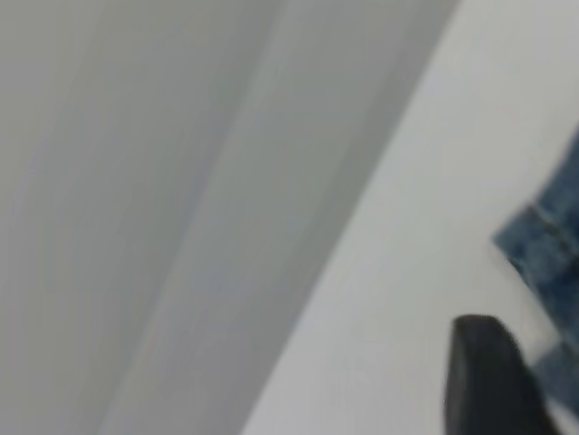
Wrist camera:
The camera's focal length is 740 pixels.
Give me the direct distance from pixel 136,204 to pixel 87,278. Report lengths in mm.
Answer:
37
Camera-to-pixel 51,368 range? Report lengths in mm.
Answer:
324
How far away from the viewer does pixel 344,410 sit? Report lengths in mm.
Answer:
277
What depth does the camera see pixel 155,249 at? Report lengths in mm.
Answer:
322
